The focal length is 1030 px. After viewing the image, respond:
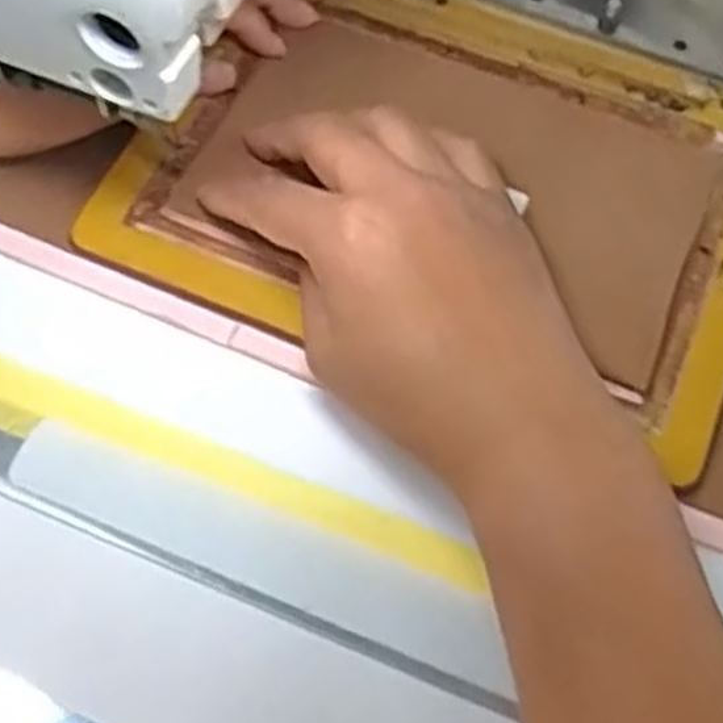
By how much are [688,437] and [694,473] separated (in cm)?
1.3

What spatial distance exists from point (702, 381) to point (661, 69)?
133 millimetres

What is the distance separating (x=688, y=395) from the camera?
0.347 metres

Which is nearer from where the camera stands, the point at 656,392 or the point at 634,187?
the point at 656,392

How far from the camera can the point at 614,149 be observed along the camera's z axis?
39.7 cm

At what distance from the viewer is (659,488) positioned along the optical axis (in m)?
0.270

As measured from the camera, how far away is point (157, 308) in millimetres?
358

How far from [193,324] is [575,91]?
0.585 ft

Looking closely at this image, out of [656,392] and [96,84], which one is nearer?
[96,84]

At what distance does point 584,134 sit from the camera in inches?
15.78

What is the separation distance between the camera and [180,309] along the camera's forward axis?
0.357 m

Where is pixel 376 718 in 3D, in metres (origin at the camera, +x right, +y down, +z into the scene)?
(0.004, 0.104, 0.301)

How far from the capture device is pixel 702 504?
331 millimetres

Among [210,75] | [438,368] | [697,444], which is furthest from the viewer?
[210,75]

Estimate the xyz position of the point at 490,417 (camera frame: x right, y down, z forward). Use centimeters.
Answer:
(3.6, 1.5, 28.6)

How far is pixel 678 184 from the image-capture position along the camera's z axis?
388mm

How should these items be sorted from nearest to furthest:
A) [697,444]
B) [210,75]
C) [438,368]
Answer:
[438,368] → [697,444] → [210,75]

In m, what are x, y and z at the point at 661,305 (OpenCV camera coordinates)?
(0.106, -0.020, 0.363)

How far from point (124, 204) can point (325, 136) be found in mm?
82

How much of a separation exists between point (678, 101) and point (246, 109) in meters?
0.168

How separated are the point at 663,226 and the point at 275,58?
16.5 centimetres

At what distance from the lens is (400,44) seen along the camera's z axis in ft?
1.364

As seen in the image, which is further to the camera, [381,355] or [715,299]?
[715,299]
